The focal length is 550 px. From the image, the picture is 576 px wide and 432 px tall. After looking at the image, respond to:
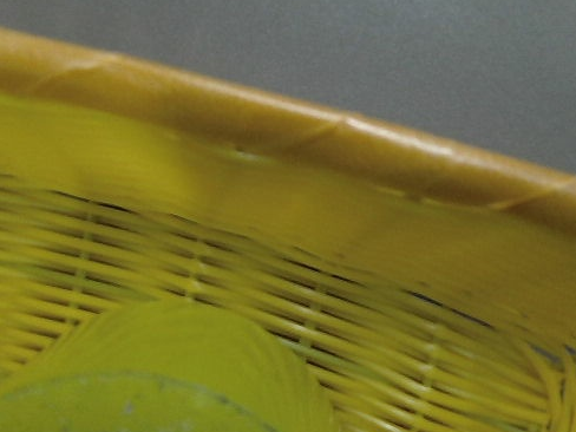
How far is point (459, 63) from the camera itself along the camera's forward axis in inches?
6.54

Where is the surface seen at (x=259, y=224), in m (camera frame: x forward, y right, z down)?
(0.147, -0.008, 0.002)

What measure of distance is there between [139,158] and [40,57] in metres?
0.030

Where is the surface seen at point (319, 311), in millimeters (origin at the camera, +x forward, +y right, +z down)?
(162, 9, 28)

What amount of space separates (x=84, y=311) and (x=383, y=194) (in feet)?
0.333

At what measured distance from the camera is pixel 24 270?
0.529 feet

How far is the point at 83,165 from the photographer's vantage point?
0.434ft

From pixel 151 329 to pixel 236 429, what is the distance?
40 mm

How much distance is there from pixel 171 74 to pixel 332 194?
0.130 feet

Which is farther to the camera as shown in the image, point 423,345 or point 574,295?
point 423,345

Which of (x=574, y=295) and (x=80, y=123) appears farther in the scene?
(x=574, y=295)

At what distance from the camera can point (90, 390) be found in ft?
0.369

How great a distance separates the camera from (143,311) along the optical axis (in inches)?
6.06

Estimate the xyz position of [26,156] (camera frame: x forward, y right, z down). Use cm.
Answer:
(13.4, -6.4, -1.5)

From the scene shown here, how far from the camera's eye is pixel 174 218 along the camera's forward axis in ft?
0.515

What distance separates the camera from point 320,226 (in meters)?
0.135

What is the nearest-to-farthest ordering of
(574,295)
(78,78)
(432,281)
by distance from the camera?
(78,78)
(574,295)
(432,281)

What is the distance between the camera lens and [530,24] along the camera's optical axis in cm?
16.5

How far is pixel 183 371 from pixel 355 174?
5.8 centimetres

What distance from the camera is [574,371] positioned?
0.514 ft

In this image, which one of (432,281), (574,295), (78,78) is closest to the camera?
(78,78)

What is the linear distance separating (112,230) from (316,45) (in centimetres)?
8.3

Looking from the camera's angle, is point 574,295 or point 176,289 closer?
point 574,295
